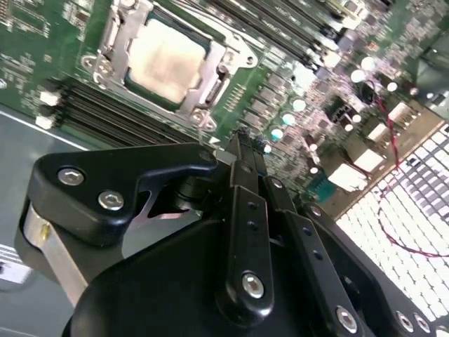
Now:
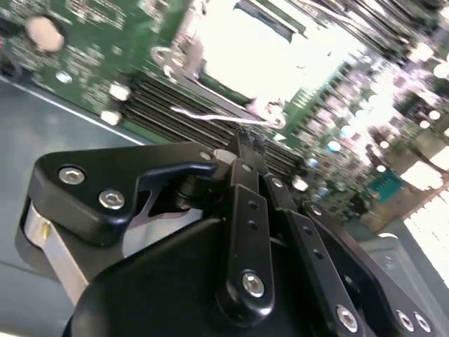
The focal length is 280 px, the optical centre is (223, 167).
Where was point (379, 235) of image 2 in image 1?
hidden
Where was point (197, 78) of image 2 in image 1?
[125, 85]
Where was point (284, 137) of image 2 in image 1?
[218, 140]
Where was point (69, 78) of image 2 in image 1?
[4, 84]
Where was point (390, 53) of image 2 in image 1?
[306, 59]
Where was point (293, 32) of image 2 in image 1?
[210, 40]
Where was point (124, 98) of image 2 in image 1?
[53, 104]
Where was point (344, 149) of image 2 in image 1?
[279, 152]
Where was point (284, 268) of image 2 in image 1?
on the gripper
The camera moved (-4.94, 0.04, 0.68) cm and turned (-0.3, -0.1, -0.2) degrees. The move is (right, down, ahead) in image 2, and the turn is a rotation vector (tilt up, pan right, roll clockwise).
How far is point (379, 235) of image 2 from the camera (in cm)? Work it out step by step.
Same point in image 1: hidden, so can't triangulate
Depth ≈ 22.0 cm
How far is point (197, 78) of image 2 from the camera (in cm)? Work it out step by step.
Same point in image 1: (125, 85)
Lens distortion: small
Without the rotation = (125, 85) rotated by (0.3, 0.1, 0.2) degrees = (126, 83)
Parallax in x = 126 - 197 = -71 px
Pixels from centre = 126 - 223 = -97 px
Depth = (focal length * move right - pixels from centre * move ahead) / parallax = (280 * (-4.94) - (-97) * 0.68) / (-71) = (-1383.2 - (-65.96)) / (-71) = -1317.24 / (-71) = 18.6 cm
